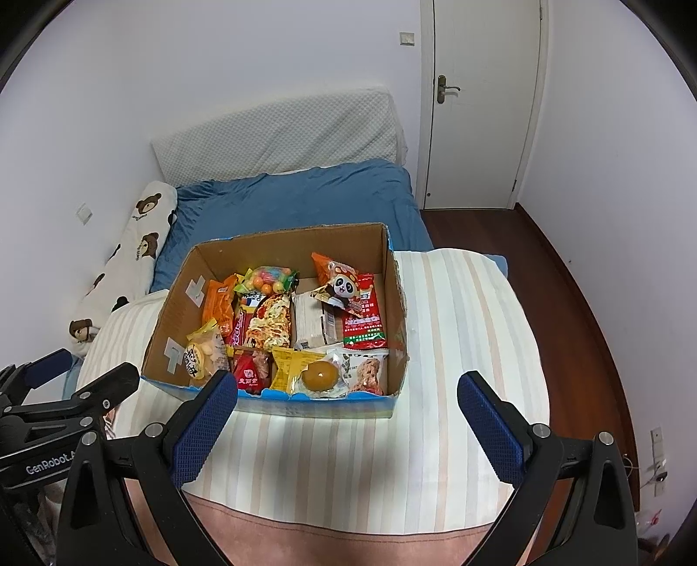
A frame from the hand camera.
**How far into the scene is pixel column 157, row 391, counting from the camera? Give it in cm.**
Looks like 36cm.

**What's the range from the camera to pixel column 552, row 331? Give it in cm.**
It's 122cm away.

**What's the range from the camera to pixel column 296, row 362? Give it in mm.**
It's 347mm away.

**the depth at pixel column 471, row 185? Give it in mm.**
Somewhere near 1767mm.

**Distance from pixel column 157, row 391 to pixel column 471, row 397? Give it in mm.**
Roughly 478mm.

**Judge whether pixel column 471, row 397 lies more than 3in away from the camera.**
Yep

